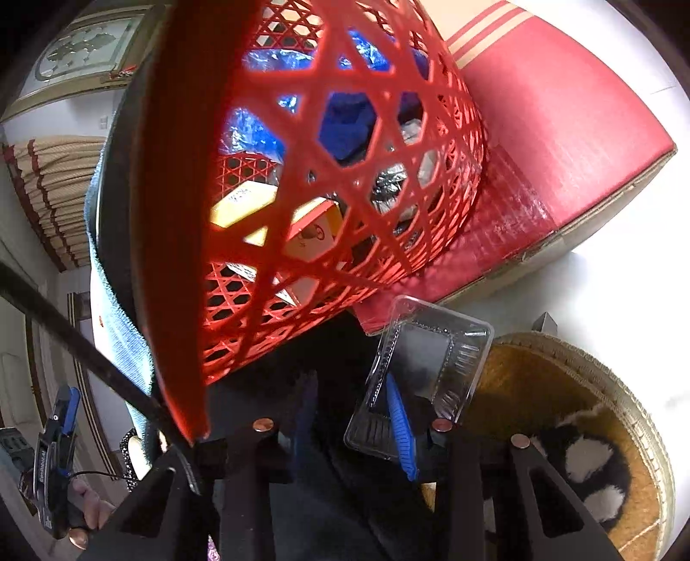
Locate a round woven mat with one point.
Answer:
(582, 404)

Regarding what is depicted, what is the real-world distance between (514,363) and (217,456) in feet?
0.47

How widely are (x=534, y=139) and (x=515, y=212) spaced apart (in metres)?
0.05

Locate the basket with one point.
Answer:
(302, 173)

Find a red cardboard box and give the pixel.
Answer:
[561,150]

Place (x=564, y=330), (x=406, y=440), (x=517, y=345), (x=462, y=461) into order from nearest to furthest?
(x=462, y=461) → (x=406, y=440) → (x=517, y=345) → (x=564, y=330)

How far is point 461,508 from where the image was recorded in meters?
0.04

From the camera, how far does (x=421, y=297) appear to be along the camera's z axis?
0.550ft

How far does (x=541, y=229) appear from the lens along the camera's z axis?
0.11m

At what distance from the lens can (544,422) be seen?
94 millimetres

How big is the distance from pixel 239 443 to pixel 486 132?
0.612 feet

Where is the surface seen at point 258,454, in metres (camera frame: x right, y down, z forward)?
(-0.026, 0.044, 0.066)

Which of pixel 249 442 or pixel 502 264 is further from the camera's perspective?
pixel 502 264

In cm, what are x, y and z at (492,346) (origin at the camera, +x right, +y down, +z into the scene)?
(8.7, 2.5, 14.0)

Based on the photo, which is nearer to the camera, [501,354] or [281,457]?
[281,457]

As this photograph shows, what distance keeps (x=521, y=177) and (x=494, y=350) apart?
3.92 inches

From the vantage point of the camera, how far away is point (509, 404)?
11.6 cm

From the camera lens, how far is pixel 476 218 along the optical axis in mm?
133

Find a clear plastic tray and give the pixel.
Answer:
[425,381]

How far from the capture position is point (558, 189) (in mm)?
94

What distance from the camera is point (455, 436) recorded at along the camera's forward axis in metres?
0.07
